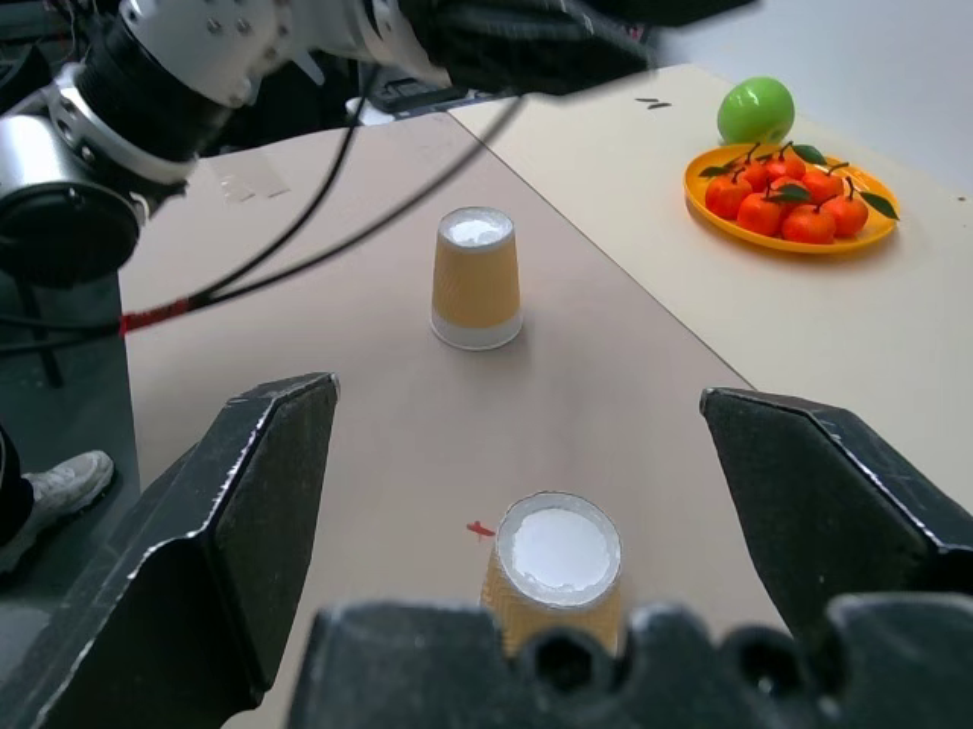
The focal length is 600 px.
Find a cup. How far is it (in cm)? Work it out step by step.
Position in the image: (478, 315)
Edge pixels: (477, 207), (477, 350)
Size in the image = 350 - 207 = 143 px
True size ~ 10.0 cm
Distance = focal length * true size / size in the image = 600 * 10.0 / 143 = 42.0 cm
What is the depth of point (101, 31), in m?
0.248
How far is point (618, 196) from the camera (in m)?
0.603
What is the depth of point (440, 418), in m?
0.390
